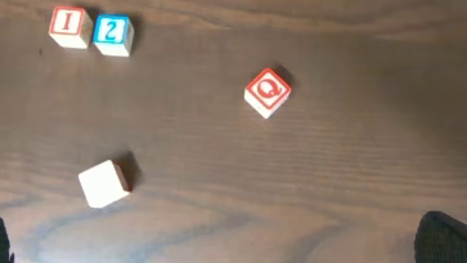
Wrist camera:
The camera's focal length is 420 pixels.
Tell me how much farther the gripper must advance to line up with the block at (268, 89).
Approx. 0.269 metres.
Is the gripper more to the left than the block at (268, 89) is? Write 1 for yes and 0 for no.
1
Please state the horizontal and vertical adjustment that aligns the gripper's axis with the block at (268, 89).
Right 0.054 metres / down 0.082 metres.
